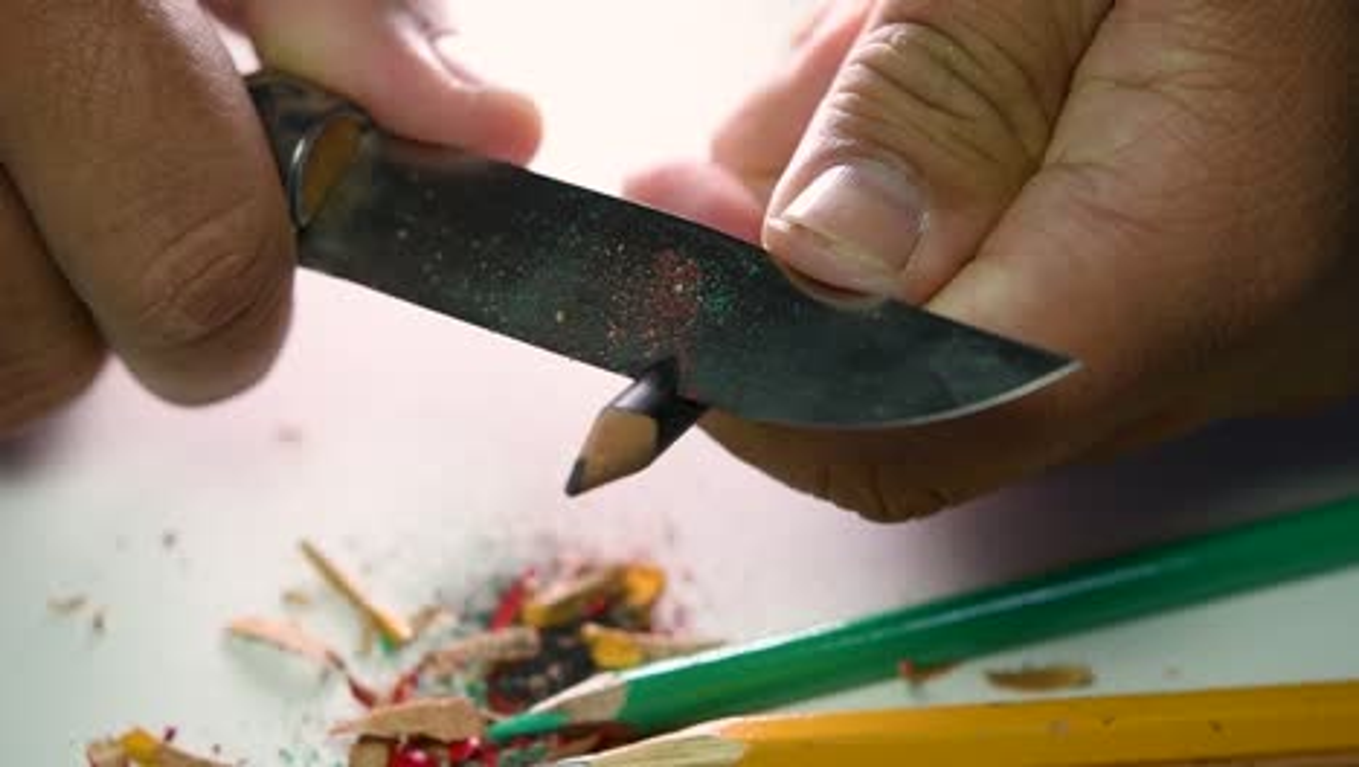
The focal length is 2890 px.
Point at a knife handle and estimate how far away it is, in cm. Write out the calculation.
Pixel: (306, 138)
Opposite edges: (288, 76), (323, 201)
Size in the image = √((323 − 288)² + (201 − 76)²) = 130 px
Physical size ≈ 1.5 cm
Depth = focal length × physical size / size in the image = 2890 × 1.5 / 130 = 33.3 cm
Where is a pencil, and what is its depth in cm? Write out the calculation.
Pixel: (634, 431)
Opposite edges: (567, 492), (675, 390)
Size in the image = √((675 − 567)² + (492 − 390)²) = 149 px
Physical size ≈ 1.5 cm
Depth = focal length × physical size / size in the image = 2890 × 1.5 / 149 = 29.1 cm
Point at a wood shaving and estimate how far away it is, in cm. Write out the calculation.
Pixel: (419, 721)
Opposite edges: (332, 730), (483, 719)
Size in the image = √((483 − 332)² + (730 − 719)²) = 151 px
Physical size ≈ 1.7 cm
Depth = focal length × physical size / size in the image = 2890 × 1.7 / 151 = 32.5 cm
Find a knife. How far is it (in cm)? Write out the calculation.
Pixel: (617, 283)
Opposite edges: (274, 155), (1023, 393)
Size in the image = √((1023 − 274)² + (393 − 155)²) = 786 px
Physical size ≈ 8.3 cm
Depth = focal length × physical size / size in the image = 2890 × 8.3 / 786 = 30.5 cm
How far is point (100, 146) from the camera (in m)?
0.317
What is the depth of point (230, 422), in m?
0.378
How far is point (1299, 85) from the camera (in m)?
0.322
